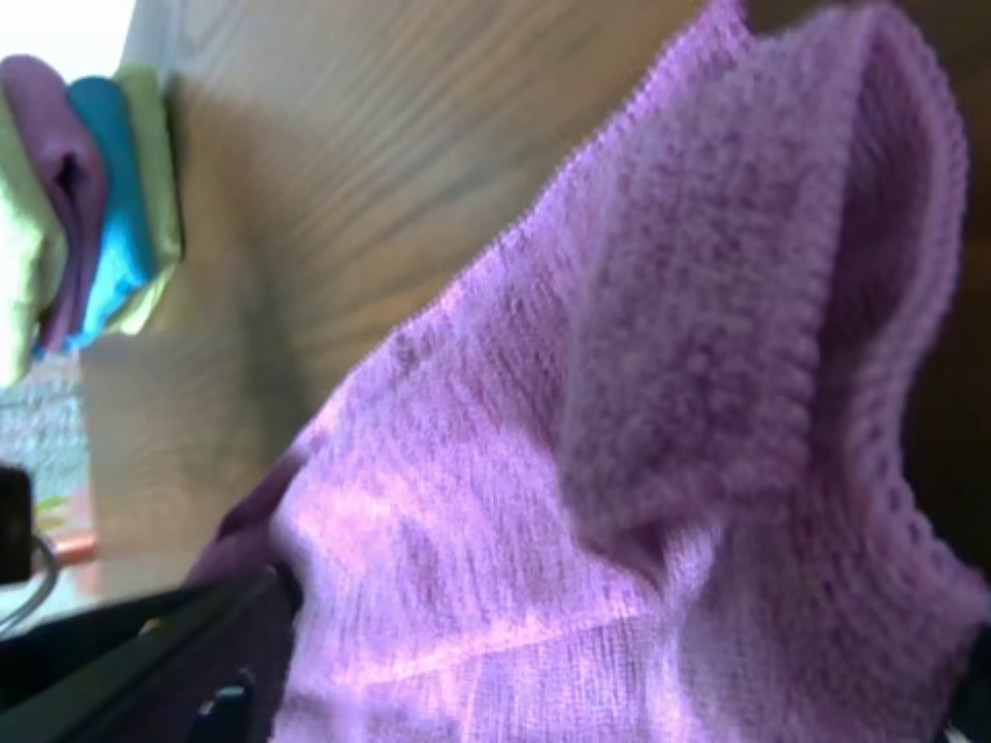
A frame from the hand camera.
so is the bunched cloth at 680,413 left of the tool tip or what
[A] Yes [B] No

B

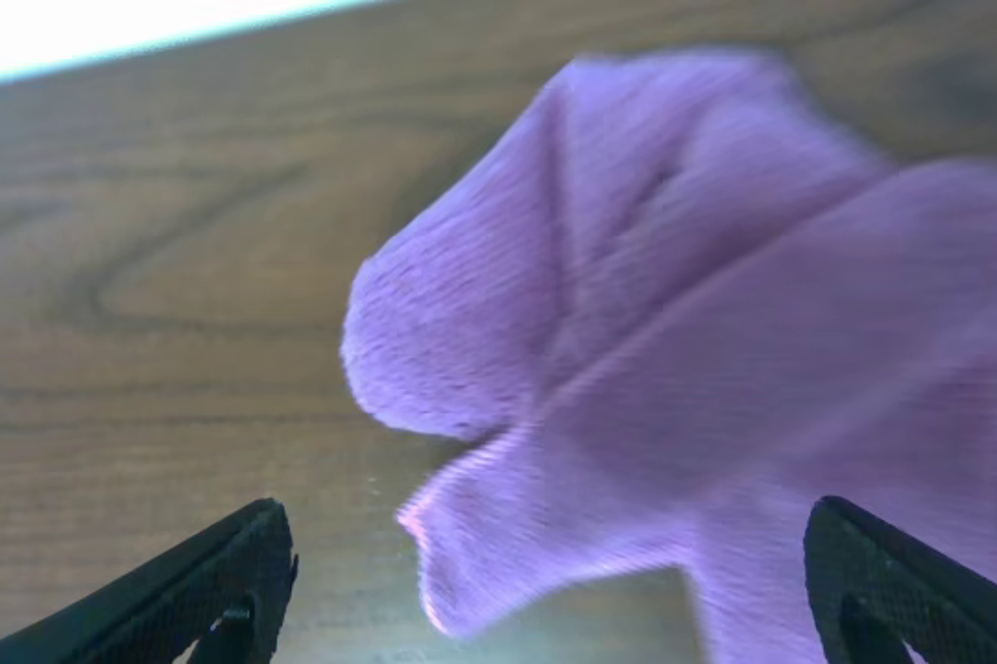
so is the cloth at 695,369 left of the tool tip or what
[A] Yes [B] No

B

